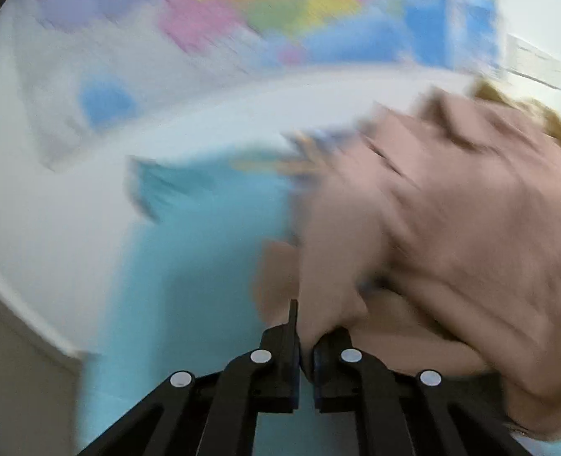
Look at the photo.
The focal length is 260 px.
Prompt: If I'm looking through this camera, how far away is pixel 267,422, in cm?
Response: 15.3 cm

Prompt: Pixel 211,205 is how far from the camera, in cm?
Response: 38.5 cm

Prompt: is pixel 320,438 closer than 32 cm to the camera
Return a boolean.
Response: True

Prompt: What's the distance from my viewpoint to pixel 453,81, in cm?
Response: 33.5 cm

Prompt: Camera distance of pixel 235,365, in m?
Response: 0.073 m

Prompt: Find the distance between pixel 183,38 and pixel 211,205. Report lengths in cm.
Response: 27.4 cm

